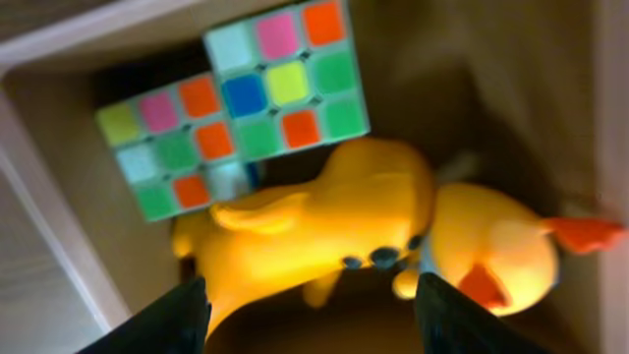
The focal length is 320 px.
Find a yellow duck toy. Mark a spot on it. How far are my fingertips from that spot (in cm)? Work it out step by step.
Where the fingertips would meet: at (312, 290), depth ≈ 9.5 cm
Yellow duck toy: at (273, 241), depth ≈ 15.0 cm
Ahead = object depth - fingertip depth = 15.0 - 9.5 = 5.5 cm
Right of the fingertips ≈ -1.9 cm
Down from the fingertips ≈ -0.4 cm
Total distance = √(ahead² + right² + down²) = √(5.5² + (-1.9)² + (-0.4)²) = 5.8 cm
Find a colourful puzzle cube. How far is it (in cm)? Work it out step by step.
Location: (282, 57)
Edges: (221, 95), (356, 63)
Size in the image = √((356 - 221)² + (95 - 63)²) = 139 px
Actual size ≈ 5.8 cm
Depth = focal length × actual size / size in the image = 320 × 5.8 / 139 = 13.4 cm
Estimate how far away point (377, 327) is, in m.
0.194
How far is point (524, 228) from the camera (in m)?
0.121
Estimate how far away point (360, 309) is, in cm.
21.4
